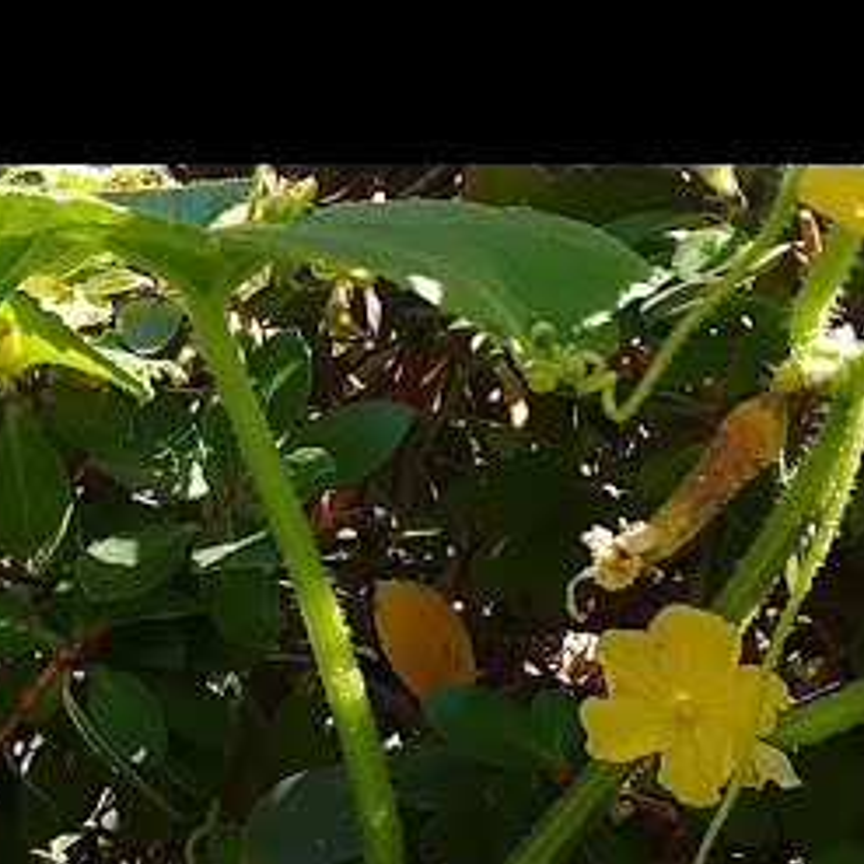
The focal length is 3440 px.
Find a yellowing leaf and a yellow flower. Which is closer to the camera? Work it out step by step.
Yellowing leaf: pixel (421, 638), depth ≈ 81.7 cm
Yellow flower: pixel (680, 701), depth ≈ 69.9 cm
Depths: 69.9 < 81.7
Answer: yellow flower
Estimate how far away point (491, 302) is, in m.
0.632
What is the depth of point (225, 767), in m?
0.838
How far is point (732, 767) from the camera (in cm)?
70.1
